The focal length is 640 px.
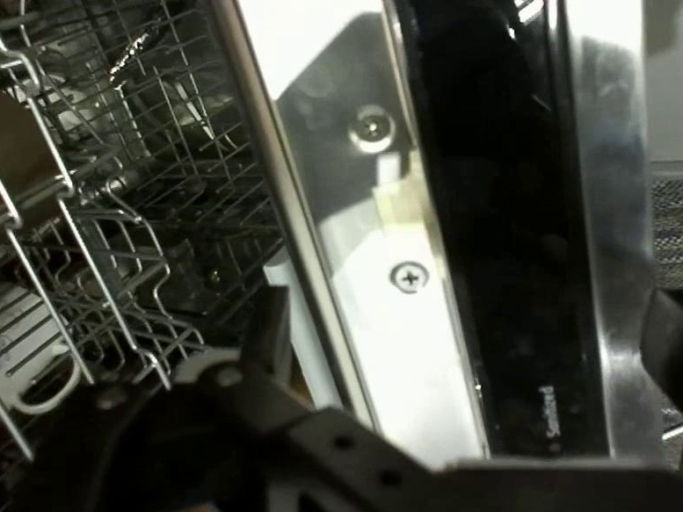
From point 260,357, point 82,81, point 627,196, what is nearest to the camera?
point 260,357

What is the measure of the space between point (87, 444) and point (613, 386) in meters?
0.137

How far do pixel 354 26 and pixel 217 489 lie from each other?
10.0 centimetres

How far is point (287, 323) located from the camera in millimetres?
139

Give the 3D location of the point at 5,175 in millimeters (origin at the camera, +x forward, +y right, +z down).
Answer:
(358, -186, -45)

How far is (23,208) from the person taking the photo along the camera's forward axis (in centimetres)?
36.0

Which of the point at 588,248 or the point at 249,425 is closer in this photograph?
the point at 249,425

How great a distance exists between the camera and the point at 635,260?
6.31 inches

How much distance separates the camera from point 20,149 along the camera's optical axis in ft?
1.200

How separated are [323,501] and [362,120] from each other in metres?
0.094

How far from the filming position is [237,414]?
0.104m

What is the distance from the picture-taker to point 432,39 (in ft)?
0.472

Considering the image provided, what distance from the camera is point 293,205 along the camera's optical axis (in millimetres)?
163

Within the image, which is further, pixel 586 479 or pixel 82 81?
pixel 82 81

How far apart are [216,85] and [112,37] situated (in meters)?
0.165

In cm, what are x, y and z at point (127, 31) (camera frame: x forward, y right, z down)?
(84.1, -28.1, -29.5)

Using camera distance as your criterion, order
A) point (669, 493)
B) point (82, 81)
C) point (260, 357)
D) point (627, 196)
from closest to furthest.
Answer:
point (669, 493) → point (260, 357) → point (627, 196) → point (82, 81)

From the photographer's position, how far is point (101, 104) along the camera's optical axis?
925 millimetres

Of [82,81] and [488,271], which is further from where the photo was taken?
[82,81]

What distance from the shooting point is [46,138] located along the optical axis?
14.03 inches

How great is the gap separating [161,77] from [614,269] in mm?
803

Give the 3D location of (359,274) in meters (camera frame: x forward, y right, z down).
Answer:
(0.169, 0.005, 0.005)

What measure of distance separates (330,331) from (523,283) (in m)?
0.053
